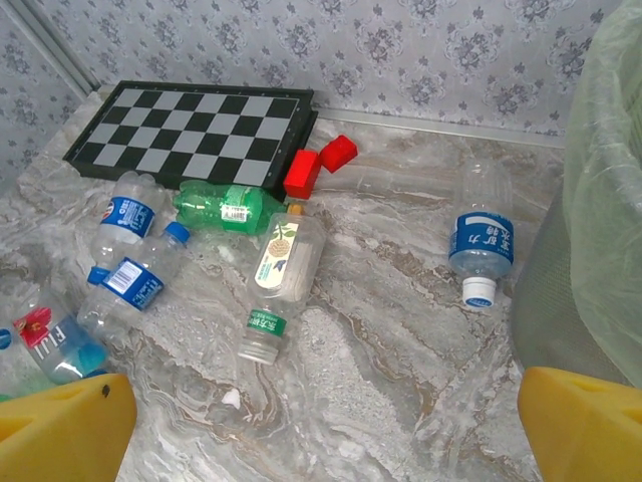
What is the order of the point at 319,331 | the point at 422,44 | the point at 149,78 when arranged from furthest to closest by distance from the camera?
the point at 149,78, the point at 422,44, the point at 319,331

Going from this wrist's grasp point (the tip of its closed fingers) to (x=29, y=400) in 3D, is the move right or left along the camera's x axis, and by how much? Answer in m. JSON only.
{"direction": "left", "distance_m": 0.059}

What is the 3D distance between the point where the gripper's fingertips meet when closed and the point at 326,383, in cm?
33.0

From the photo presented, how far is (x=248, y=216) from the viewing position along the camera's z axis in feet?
1.539

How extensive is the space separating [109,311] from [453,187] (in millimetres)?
435

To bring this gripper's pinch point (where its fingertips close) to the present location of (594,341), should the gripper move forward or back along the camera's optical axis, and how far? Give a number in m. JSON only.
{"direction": "forward", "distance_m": 0.130}

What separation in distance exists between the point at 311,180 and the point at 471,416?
33.1 centimetres

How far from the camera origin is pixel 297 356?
423 mm

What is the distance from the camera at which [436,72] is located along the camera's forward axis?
1.692 feet

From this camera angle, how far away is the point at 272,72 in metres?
0.612

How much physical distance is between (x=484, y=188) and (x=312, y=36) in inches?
12.26

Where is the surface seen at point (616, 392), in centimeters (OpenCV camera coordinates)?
(5.7, 2.9, 7.6)

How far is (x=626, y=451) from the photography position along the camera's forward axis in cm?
6.2

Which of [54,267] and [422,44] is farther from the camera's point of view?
[54,267]

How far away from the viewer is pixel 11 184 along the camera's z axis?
704 millimetres

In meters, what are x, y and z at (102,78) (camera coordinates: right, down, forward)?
(-0.436, -0.323, 0.770)

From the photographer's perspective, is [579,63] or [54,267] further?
[54,267]

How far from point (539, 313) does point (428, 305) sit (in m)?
0.140

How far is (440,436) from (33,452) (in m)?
0.369

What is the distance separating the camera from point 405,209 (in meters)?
0.493

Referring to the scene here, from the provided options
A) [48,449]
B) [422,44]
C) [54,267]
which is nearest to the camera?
[48,449]

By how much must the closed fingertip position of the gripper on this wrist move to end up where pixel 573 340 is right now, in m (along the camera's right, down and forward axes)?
(0.160, 0.028, 0.156)

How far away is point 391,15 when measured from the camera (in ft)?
1.544

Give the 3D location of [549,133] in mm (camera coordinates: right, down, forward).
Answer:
(310, -148, 531)

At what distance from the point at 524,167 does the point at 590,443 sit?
19.32 inches

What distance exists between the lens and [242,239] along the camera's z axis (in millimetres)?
513

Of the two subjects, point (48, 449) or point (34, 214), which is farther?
point (34, 214)
